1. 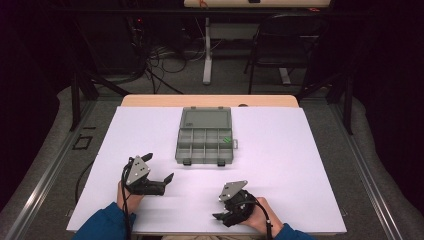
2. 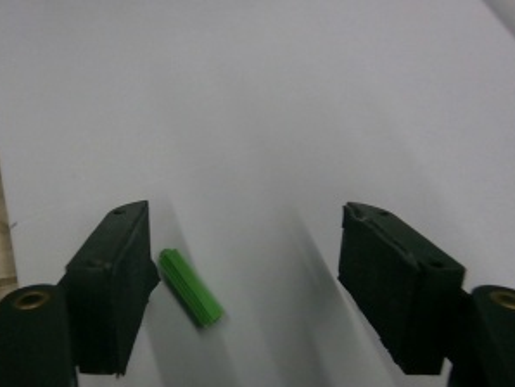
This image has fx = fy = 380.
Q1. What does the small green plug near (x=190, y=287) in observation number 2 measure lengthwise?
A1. 26 millimetres.

